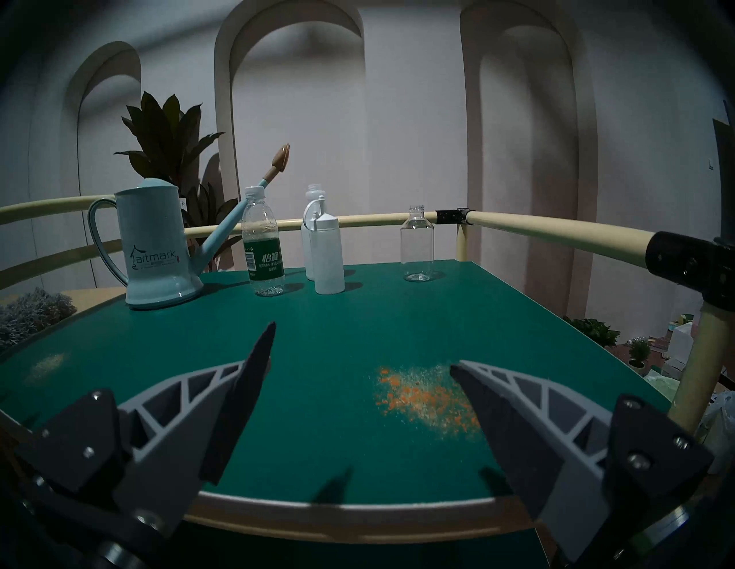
Point [307, 75] — depth? (in feet) Digits only.
=> 4.7
Point [470, 422] — depth? (in feet) Digits only.
=> 0.6
Point [370, 320] — depth? (in feet) Digits only.
=> 1.2
Point [526, 347] — depth? (in feet) Digits only.
=> 0.9
Point [216, 260] — depth? (in feet) Digits only.
=> 5.0
